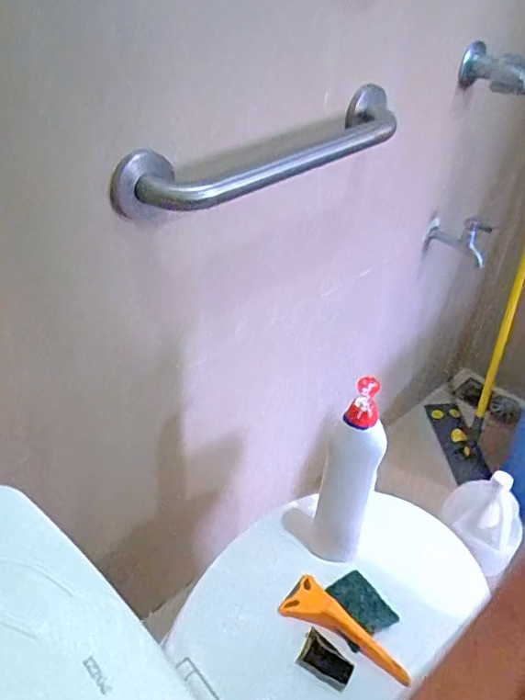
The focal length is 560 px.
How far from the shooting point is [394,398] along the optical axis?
63.08 inches

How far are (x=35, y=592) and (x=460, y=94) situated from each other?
100.8 centimetres

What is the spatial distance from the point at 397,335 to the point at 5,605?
121.7 centimetres

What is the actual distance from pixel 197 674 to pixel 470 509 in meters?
0.65

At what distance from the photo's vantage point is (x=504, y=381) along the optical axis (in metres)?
1.56

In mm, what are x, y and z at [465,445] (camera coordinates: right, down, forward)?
(516, 241, 1426)

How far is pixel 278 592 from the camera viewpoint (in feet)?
2.38

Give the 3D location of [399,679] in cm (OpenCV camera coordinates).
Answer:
(15.7, 37.8, 64.5)

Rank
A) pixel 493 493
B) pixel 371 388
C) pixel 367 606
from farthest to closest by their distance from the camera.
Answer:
pixel 493 493, pixel 367 606, pixel 371 388

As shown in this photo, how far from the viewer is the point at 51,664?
13.78 inches

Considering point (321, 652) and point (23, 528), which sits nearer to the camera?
point (23, 528)

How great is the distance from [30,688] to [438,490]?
1.20m

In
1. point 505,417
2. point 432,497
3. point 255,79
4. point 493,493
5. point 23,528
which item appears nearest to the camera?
point 23,528

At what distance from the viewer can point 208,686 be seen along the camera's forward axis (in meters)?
0.64

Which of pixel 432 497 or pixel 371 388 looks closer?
pixel 371 388

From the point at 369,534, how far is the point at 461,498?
326mm

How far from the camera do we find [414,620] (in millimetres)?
700

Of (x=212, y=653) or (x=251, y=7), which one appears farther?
(x=251, y=7)

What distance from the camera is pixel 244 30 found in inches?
32.04

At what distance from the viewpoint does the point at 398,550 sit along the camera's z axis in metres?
0.87

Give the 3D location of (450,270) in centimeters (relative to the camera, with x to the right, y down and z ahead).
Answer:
(39.4, -16.7, 118.0)

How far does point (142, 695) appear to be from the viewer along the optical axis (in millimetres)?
345

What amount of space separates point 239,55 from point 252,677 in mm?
851
